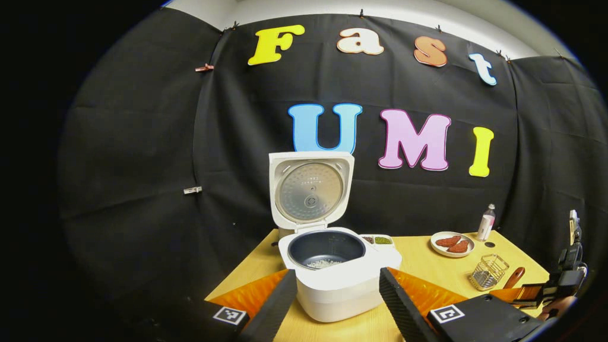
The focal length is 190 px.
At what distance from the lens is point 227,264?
0.954 meters

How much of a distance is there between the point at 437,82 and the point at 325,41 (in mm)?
608

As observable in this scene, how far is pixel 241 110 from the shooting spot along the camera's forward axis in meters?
0.870

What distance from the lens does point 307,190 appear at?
1.727ft

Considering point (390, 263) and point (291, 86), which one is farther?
point (291, 86)

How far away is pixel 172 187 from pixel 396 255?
938 mm

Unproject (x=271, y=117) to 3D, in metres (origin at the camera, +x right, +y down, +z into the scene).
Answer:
(-0.162, -0.286, 0.864)

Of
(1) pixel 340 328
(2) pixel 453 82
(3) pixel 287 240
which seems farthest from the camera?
(2) pixel 453 82

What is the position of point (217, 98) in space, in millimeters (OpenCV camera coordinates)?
(-476, -443, 880)

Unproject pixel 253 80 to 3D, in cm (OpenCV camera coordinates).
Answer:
(-27.5, -52.9, 85.9)

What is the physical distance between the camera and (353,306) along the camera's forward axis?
0.934 feet

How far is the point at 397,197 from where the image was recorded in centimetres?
78.4

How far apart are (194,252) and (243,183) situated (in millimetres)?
512

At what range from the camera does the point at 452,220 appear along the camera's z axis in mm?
700

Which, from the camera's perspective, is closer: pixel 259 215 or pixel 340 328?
pixel 340 328

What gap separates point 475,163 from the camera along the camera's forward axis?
2.126ft

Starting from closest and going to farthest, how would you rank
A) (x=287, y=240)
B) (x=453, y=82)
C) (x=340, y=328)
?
(x=340, y=328)
(x=287, y=240)
(x=453, y=82)

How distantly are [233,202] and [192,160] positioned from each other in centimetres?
34.0

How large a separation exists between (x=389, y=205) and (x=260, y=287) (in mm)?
813

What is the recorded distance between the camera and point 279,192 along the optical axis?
0.494m

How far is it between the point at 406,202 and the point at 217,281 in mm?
1185

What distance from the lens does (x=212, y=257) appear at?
92.0 cm
